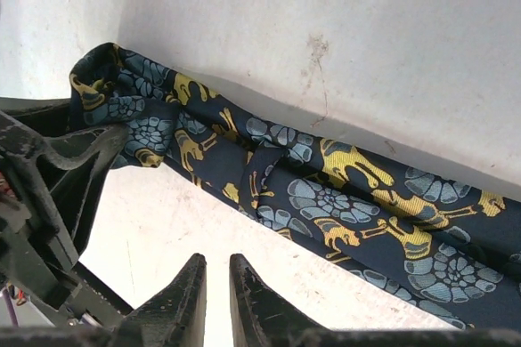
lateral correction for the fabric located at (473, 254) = Right.
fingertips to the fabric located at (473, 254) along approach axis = 13 millimeters.
